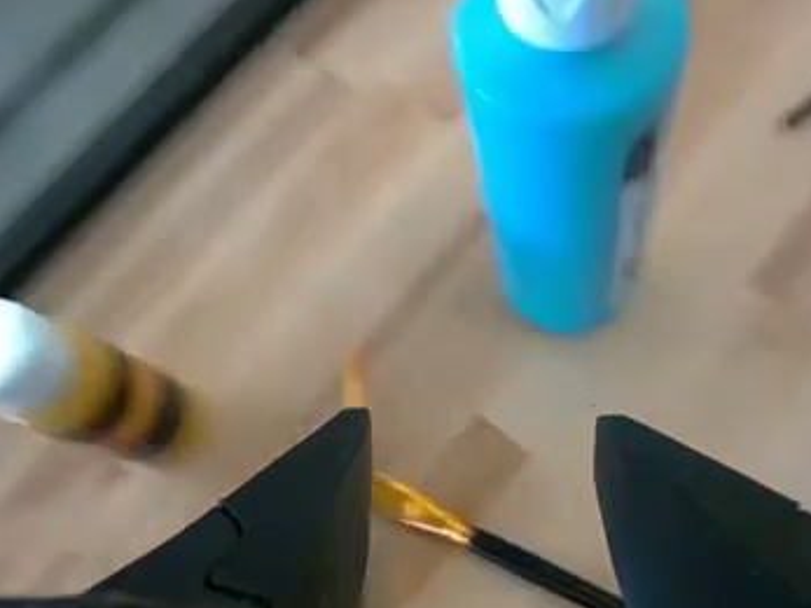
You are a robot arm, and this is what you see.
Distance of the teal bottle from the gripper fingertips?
0.082 m from the fingertips.
